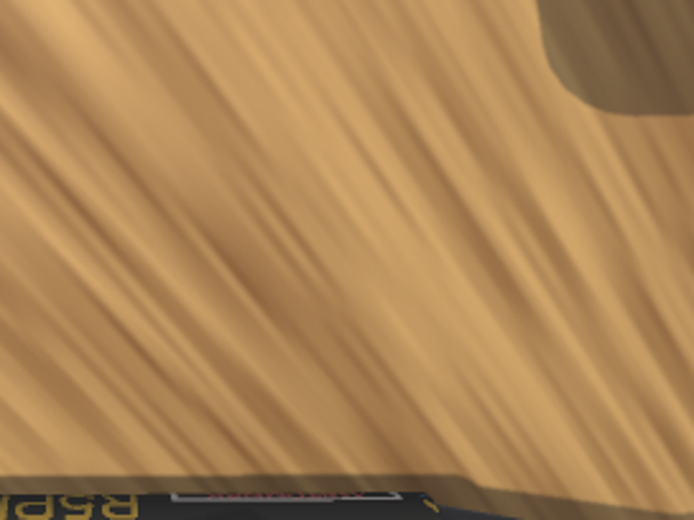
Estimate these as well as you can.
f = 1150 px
Give the depth of the spot at (47, 205) relative to the camera.
=> 9.7 cm
How far apart, point to point, are the spot at (442, 327) and the spot at (47, 205)?
=> 3.9 cm
Depth reading at the spot at (442, 327)?
=> 11.1 cm
